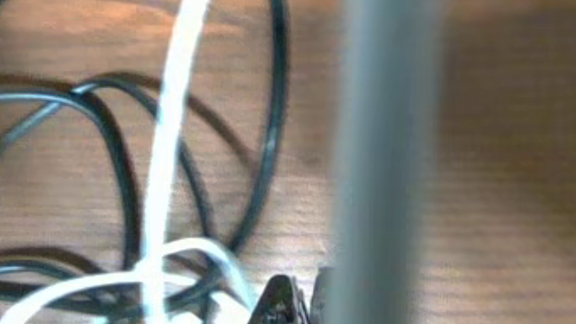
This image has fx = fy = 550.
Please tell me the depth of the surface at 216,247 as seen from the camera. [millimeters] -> It's roughly 203 mm from the lens.
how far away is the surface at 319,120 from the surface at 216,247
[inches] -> Roughly 2.4 in in a straight line.
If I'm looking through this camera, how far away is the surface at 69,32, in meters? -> Its depth is about 0.215 m.
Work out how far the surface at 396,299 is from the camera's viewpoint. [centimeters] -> 19.5 cm or so.
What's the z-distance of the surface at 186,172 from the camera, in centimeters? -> Its depth is about 20.6 cm.
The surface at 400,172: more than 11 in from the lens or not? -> No
